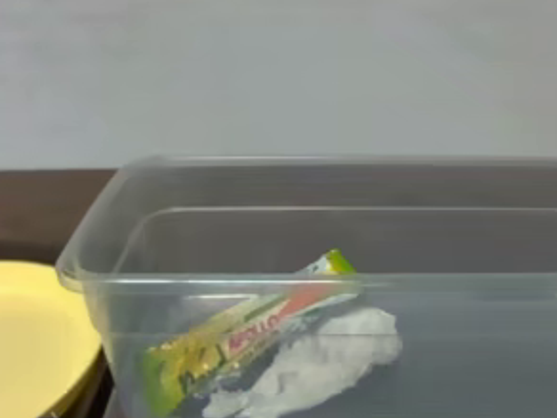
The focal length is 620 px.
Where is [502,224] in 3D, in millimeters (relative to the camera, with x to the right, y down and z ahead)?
(141, 9, 374)

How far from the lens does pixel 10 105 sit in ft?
2.005

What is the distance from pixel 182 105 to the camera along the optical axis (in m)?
0.603

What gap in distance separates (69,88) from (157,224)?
290mm

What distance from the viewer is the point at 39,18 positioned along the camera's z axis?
0.574 meters

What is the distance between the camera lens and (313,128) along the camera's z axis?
1.990ft

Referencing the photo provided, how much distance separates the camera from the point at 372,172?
36.9 cm

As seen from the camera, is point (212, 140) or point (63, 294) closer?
point (63, 294)

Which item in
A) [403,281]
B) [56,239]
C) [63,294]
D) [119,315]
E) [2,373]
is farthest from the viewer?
[56,239]

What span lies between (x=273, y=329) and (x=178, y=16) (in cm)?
37.3

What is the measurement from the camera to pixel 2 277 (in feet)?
1.431

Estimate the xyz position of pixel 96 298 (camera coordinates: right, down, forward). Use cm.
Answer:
(-7.5, 3.8, 27.2)

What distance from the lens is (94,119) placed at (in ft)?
2.011

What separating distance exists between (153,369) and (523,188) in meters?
0.236

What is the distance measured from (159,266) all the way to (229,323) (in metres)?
0.103

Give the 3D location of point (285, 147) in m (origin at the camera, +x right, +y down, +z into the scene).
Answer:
(0.009, -0.059, 0.618)

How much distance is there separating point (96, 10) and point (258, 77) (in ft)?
0.482

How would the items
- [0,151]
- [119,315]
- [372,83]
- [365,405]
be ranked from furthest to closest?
[0,151] > [372,83] > [365,405] > [119,315]

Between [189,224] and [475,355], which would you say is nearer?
[475,355]

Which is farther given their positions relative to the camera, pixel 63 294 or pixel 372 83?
pixel 372 83

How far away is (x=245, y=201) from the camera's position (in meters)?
0.378

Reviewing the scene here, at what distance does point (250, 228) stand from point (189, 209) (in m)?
0.038

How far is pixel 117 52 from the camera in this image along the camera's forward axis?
58.4 cm
